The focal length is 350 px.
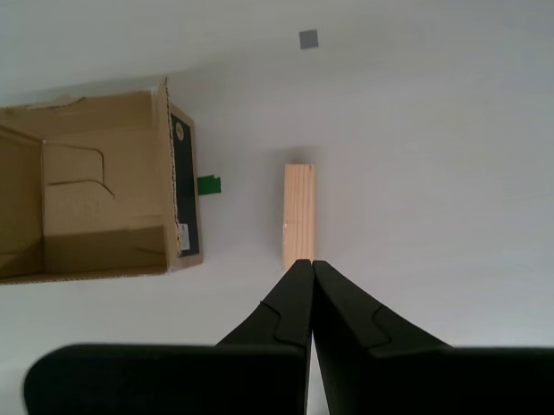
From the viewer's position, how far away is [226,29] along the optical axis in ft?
1.595

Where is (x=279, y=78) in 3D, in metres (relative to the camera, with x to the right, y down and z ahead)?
(0.004, -0.175, 0.472)

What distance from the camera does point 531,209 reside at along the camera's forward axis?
417 mm

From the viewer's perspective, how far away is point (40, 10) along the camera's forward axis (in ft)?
1.725

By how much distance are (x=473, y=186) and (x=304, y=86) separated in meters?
0.251

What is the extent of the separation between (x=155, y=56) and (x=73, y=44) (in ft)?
0.433

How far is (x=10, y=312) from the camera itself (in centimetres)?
50.9

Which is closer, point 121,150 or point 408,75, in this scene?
point 408,75

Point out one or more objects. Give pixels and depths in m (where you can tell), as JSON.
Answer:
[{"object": "box", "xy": [87, 187], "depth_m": 0.493}, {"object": "wooden block", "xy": [298, 214]}]

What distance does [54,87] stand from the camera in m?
0.515

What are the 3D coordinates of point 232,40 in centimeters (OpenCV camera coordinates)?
(-6.1, -23.2, 48.4)

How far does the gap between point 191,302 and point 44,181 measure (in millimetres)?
279

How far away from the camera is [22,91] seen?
20.52 inches

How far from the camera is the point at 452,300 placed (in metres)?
0.421

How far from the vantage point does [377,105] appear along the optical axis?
0.451m

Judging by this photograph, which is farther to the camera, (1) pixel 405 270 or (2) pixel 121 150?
(2) pixel 121 150

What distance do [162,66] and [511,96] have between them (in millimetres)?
464
